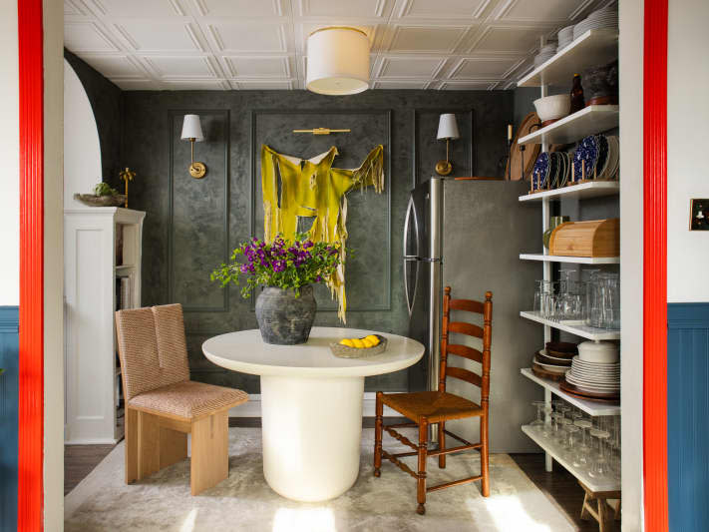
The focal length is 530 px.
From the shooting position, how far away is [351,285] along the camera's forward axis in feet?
14.0

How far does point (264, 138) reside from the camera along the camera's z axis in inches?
166

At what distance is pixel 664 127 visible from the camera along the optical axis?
191 cm

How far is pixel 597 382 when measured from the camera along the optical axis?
92.2 inches

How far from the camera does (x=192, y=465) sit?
2.64 m

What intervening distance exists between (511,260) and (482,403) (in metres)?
1.02

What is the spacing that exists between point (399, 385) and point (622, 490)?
7.71 ft

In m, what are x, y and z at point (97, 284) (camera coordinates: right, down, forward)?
(-1.68, 0.12, 3.40)

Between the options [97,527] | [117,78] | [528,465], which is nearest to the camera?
[97,527]

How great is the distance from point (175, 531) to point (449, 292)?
1863 millimetres

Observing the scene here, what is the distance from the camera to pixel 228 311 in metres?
4.22

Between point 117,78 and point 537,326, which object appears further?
point 117,78

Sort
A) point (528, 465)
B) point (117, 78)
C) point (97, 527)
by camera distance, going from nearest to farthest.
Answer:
point (97, 527) < point (528, 465) < point (117, 78)

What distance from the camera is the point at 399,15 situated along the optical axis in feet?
9.43

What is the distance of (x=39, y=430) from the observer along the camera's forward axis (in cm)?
185

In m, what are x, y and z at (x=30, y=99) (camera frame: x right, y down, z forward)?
(-1.14, -0.58, 1.82)

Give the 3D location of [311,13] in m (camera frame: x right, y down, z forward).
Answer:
(-0.23, -1.37, 2.85)

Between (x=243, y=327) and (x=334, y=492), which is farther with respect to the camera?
(x=243, y=327)

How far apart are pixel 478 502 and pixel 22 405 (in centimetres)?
207

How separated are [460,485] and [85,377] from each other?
2.43 metres

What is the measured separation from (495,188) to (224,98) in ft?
7.45

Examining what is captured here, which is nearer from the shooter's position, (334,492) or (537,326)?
(334,492)

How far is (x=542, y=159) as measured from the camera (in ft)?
9.44
